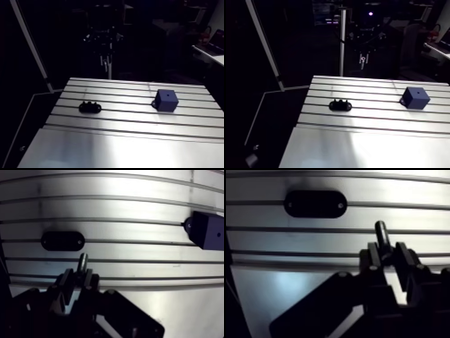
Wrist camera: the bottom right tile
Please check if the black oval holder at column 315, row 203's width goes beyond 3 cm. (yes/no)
Yes.
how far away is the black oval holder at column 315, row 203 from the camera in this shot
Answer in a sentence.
In this image, the depth of the black oval holder at column 315, row 203 is roughly 370 mm.
